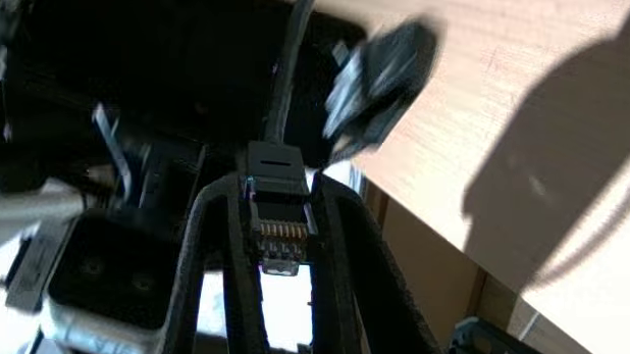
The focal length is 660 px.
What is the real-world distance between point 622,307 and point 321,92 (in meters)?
0.303

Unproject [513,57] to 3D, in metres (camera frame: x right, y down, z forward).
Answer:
(0.148, -0.090, 0.532)

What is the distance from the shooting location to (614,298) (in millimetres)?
457

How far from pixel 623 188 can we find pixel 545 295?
0.106 metres

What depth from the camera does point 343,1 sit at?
0.767 m

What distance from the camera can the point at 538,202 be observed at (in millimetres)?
516

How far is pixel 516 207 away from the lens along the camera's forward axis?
0.538 m

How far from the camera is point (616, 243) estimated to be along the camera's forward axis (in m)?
0.454

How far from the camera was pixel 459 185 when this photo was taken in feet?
1.965

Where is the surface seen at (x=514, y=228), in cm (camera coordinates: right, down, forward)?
(15.3, 4.1, 53.9)

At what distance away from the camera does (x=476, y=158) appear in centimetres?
57.8

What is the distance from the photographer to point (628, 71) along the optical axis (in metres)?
0.442

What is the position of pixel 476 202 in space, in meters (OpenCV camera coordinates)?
(0.134, 0.023, 0.581)

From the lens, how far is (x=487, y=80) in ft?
1.837
